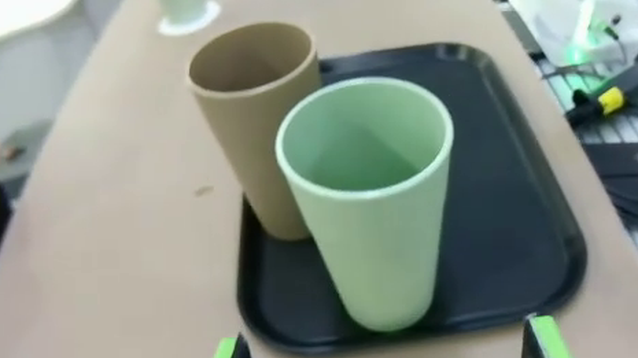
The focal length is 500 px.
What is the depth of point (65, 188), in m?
0.48
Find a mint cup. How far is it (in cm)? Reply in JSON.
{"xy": [375, 205], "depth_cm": 21.7}
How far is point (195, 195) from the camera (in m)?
0.45
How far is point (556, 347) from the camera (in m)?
0.11
